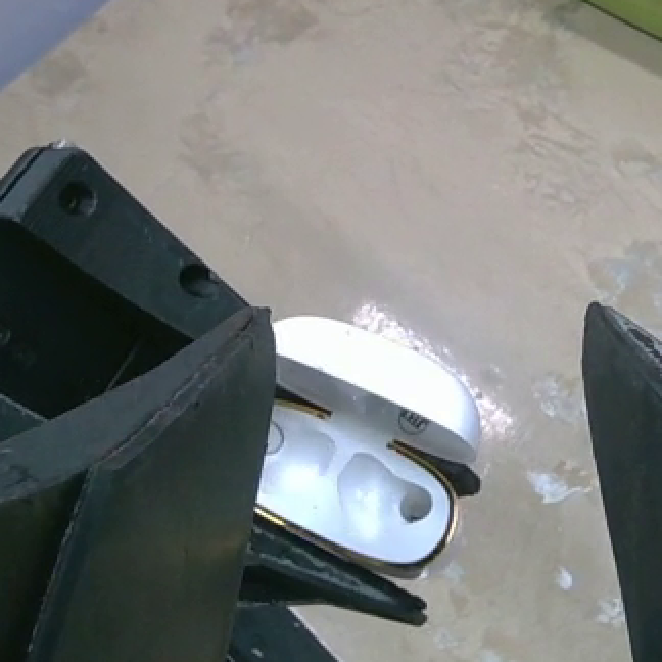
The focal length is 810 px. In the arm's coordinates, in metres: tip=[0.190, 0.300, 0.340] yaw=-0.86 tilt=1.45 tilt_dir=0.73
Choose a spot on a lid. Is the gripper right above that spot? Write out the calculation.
Lid: pixel (346, 368)
Spot straight below the gripper: (438, 355)
Offset right in the image ≈ -0.018 m
Offset up in the image ≈ -0.003 m
Image right, in the arm's axes = (cos(yaw), sin(yaw)) = (cos(-0.86), sin(-0.86)) = (0.652, -0.758)
Image up, in the arm's axes = (-sin(yaw), cos(yaw)) = (0.758, 0.652)
Move = offset right × image right + offset up × image up = -0.018 × (0.652, -0.758) + (-0.003) × (0.758, 0.652) = (-0.014, 0.012) m
Target = tip + move = (0.190, 0.300) + (-0.014, 0.012) = (0.176, 0.312) m
Distance to move = √((-0.014)² + 0.012²) = 0.018 m
Lined up (within 0.02 m)? 0.018 < 0.02, so yes
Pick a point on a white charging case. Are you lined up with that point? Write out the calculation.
White charging case: pixel (346, 481)
Spot straight below the gripper: (438, 355)
Offset right in the image ≈ -0.021 m
Offset up in the image ≈ -0.020 m
Image right, in the arm's axes = (cos(yaw), sin(yaw)) = (cos(-0.86), sin(-0.86)) = (0.652, -0.758)
Image up, in the arm's axes = (-sin(yaw), cos(yaw)) = (0.758, 0.652)
Move = offset right × image right + offset up × image up = -0.021 × (0.652, -0.758) + (-0.020) × (0.758, 0.652) = (-0.029, 0.003) m
Target = tip + move = (0.190, 0.300) + (-0.029, 0.003) = (0.161, 0.303) m
Distance to move = √((-0.029)² + 0.003²) = 0.029 m
Lined up (within 0.02 m)? 0.029 ≥ 0.02, so no
